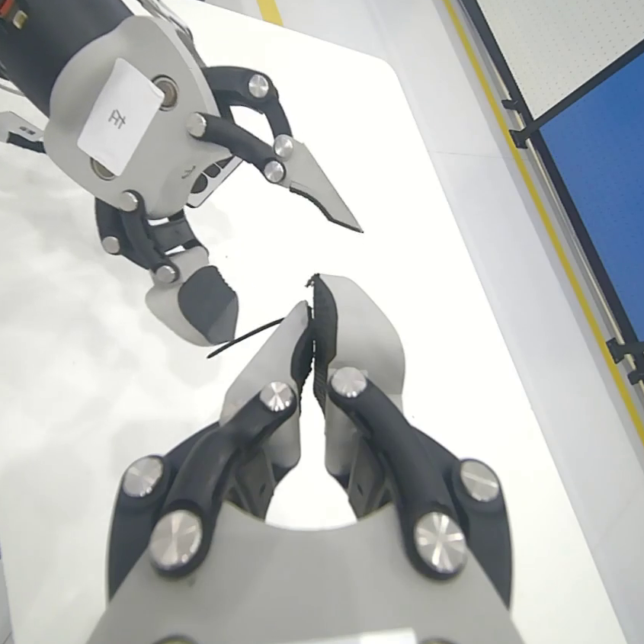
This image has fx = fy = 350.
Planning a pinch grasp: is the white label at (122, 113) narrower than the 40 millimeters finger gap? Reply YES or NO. YES
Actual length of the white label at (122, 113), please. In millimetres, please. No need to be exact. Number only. 38
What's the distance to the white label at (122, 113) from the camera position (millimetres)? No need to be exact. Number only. 131
